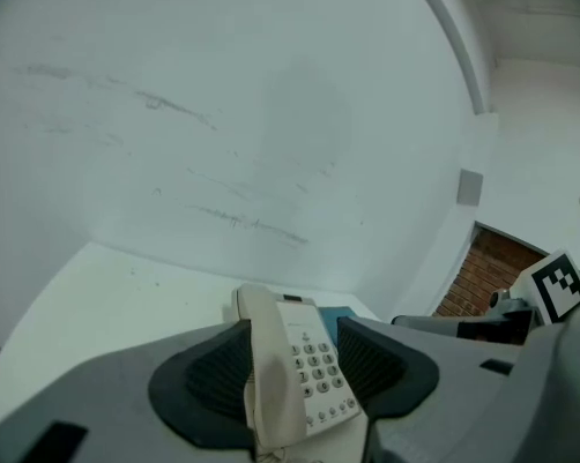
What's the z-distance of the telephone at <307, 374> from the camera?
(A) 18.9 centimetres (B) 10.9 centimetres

A

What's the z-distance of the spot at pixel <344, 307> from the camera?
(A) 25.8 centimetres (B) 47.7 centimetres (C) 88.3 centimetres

B

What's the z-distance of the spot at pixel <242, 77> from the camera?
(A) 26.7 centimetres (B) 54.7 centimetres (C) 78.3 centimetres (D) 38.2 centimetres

A

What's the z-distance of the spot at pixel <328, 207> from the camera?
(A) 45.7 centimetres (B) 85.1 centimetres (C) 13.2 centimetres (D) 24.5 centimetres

A

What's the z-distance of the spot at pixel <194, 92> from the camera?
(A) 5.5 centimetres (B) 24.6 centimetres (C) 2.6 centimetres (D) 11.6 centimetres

B

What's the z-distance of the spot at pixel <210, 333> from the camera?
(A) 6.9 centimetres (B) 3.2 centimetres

A

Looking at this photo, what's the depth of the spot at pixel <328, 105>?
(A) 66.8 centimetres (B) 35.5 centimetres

B

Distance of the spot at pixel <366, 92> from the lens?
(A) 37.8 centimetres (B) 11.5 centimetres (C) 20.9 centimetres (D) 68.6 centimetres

A

